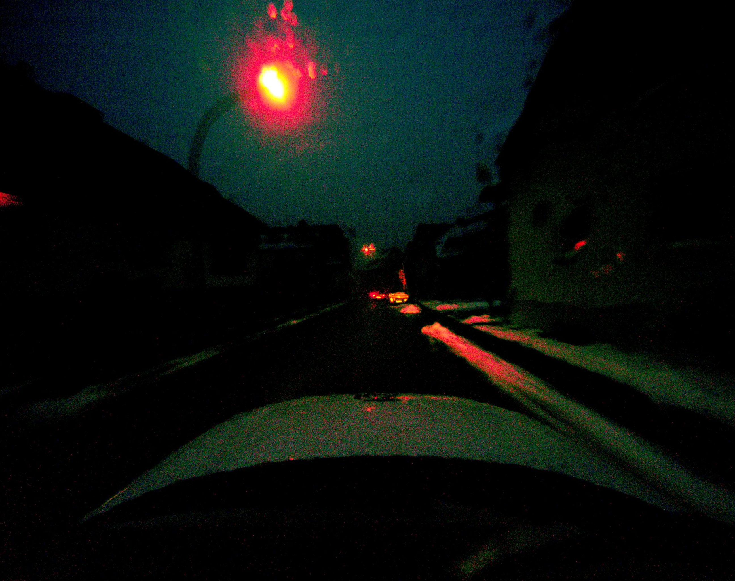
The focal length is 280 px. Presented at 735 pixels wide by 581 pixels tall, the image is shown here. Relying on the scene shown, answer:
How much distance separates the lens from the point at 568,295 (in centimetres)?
703

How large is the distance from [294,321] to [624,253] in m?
11.3

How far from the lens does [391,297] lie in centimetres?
2480

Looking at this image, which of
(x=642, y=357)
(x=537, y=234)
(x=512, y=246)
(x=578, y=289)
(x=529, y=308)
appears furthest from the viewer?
(x=512, y=246)

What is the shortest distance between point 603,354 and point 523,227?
4625 mm

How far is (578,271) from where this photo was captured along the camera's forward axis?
6.72 meters

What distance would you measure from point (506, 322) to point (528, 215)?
11.8 ft

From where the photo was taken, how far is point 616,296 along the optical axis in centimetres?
587

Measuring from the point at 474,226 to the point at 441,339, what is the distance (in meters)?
21.2

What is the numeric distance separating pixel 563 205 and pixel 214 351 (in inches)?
374

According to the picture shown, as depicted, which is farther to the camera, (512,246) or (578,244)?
(512,246)

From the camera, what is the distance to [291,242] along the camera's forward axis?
3587cm

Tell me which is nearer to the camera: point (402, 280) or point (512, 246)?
point (512, 246)

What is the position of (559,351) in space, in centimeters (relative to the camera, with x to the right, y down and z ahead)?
(371, 122, 545)

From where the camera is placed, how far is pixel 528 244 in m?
8.26

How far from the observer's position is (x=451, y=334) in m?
8.15

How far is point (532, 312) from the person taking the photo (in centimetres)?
829

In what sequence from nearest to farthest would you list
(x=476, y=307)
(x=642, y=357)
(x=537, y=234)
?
(x=642, y=357) < (x=537, y=234) < (x=476, y=307)

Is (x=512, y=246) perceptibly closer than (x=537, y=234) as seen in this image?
No

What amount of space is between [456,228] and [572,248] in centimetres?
2381

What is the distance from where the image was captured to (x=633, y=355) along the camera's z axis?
4940mm

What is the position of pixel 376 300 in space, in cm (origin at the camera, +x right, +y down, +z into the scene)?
(49, 144, 3369)

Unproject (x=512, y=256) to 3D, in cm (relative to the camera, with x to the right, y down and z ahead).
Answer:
(458, -104, 901)
